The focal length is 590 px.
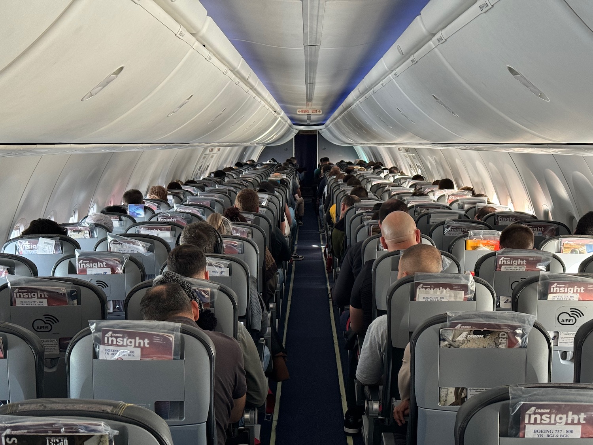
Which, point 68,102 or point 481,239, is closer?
point 68,102

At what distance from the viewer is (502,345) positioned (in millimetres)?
2766

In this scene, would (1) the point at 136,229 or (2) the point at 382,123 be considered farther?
(2) the point at 382,123

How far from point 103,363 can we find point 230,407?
0.91m

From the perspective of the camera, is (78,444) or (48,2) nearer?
(78,444)

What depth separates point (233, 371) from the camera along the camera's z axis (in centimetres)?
324

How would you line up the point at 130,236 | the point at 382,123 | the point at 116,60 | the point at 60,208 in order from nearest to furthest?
the point at 116,60 → the point at 130,236 → the point at 60,208 → the point at 382,123

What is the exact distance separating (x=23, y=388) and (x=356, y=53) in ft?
25.2

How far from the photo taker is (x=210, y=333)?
321 cm

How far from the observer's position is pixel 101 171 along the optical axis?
492 inches

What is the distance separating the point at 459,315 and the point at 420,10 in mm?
5140

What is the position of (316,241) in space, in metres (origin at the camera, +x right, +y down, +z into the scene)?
(0.52, 0.50, 15.85)

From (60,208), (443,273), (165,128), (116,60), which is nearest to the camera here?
(443,273)

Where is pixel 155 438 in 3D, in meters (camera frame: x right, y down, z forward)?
(-0.43, 0.66, 1.82)

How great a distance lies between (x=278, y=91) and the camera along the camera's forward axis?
15562 millimetres

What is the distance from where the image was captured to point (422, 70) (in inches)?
290

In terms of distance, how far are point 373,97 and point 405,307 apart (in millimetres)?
8731

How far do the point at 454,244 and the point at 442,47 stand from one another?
1992 millimetres

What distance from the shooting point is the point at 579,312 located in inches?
147

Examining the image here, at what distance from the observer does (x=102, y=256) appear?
4.67 m

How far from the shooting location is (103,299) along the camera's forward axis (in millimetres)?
3773

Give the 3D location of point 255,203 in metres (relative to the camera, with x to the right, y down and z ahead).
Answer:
(-0.58, -0.27, 8.39)

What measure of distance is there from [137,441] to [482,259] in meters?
3.76
